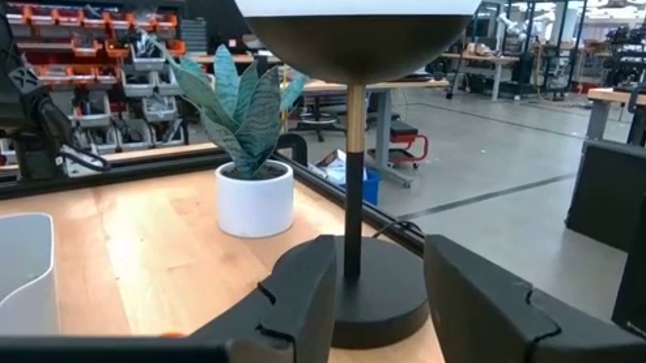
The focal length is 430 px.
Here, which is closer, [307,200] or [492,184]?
[307,200]

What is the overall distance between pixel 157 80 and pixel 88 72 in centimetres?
30.2

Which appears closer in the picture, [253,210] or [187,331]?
[187,331]

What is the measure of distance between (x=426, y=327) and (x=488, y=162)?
3.545m

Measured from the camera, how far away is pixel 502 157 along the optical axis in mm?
3758

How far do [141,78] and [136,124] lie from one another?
0.802ft

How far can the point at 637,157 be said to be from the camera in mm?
2081

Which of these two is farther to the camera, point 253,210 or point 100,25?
point 100,25

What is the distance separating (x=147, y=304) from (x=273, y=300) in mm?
367

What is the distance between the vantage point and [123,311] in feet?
1.247

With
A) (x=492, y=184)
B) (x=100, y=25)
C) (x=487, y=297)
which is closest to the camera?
(x=487, y=297)

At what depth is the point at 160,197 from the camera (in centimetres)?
62.8

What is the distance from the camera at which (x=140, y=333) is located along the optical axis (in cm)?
35.3

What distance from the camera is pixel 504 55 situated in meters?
5.415

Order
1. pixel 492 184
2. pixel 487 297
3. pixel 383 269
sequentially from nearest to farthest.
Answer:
1. pixel 487 297
2. pixel 383 269
3. pixel 492 184

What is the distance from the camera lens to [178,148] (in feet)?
2.746

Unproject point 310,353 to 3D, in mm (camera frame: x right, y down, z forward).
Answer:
(-2, 28, 69)

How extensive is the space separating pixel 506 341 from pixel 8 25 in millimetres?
724

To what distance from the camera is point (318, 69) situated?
11.43 inches

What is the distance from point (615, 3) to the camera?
15.728 feet

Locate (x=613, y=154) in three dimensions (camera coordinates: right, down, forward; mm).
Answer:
(1541, -142, 2172)

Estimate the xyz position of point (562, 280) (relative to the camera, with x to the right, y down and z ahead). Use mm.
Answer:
(1121, 461, 1931)

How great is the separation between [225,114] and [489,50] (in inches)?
230.15
